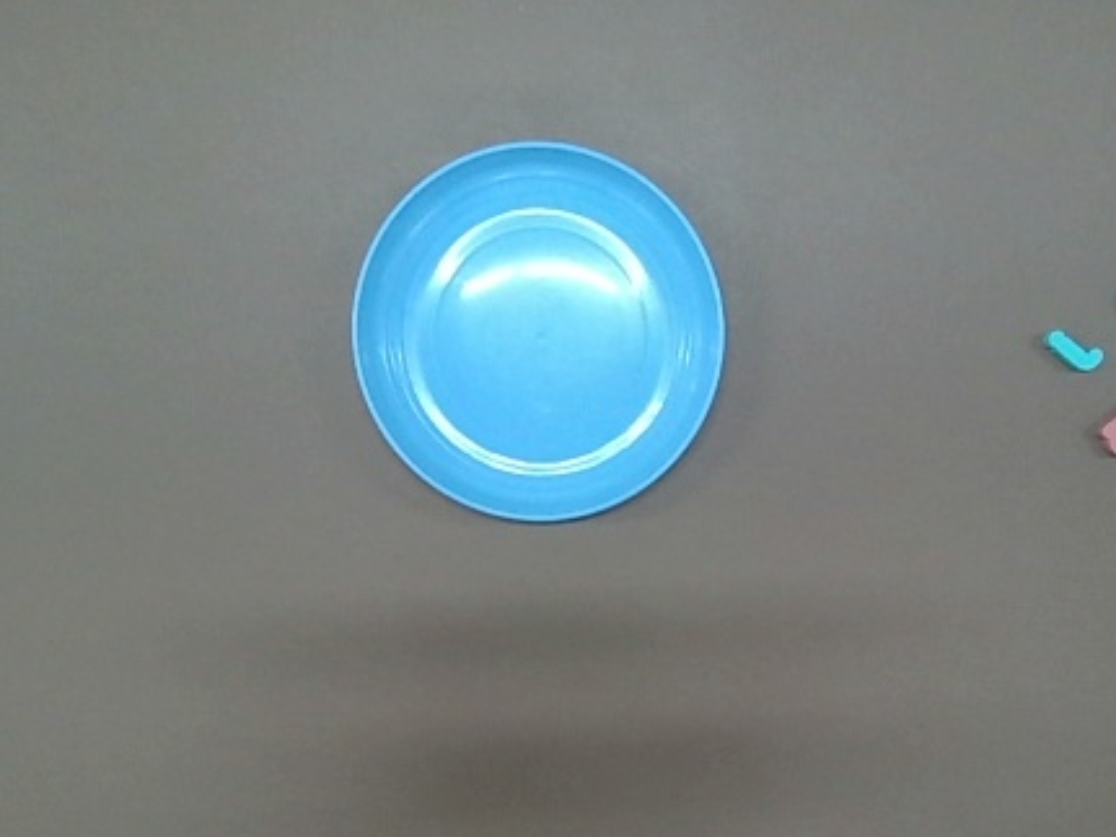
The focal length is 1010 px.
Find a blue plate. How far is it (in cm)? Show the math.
Pixel: (534, 299)
Edges: (539, 143), (539, 519)
Apparent span = 519 - 143 = 376 px
Real span ≈ 19.9 cm
Distance from the camera = focal length · real span / apparent span = 1010 · 19.9 / 376 = 53.5 cm
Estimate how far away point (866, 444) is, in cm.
57.2
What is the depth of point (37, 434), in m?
0.56
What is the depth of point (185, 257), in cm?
54.7
